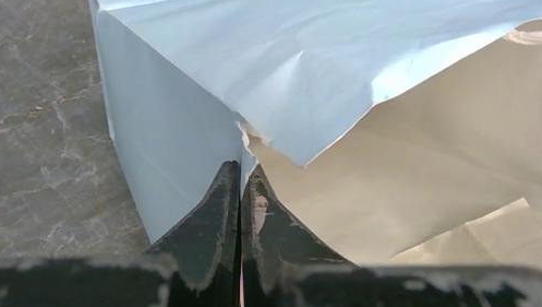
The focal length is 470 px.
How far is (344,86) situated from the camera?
0.122m

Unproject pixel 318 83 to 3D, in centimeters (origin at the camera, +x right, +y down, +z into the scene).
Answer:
(1.3, -1.9, 12.6)

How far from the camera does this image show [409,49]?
12.7cm

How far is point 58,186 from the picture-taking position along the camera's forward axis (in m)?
0.338

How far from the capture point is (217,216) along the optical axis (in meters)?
0.100

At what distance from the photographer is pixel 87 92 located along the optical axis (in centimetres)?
36.4

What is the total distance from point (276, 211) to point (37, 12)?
1.147 feet

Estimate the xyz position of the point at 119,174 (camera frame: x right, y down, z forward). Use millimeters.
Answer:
(-116, 15, 356)

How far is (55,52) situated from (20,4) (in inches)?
2.00

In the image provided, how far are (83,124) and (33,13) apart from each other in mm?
103

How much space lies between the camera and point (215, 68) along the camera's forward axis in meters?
0.146

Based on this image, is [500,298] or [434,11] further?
[434,11]

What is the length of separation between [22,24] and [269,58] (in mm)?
307

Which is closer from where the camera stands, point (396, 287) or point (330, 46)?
point (396, 287)

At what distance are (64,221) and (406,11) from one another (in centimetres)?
28.1

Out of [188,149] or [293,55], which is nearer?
[293,55]

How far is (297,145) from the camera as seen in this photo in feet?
0.395

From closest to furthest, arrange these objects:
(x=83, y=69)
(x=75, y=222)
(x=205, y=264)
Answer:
(x=205, y=264)
(x=75, y=222)
(x=83, y=69)

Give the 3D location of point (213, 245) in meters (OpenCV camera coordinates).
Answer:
(-0.010, 0.016, 0.086)

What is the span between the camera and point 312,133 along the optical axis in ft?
0.393

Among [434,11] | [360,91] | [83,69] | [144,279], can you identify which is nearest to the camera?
[144,279]

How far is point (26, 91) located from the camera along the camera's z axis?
348 millimetres

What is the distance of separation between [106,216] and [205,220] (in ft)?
0.888
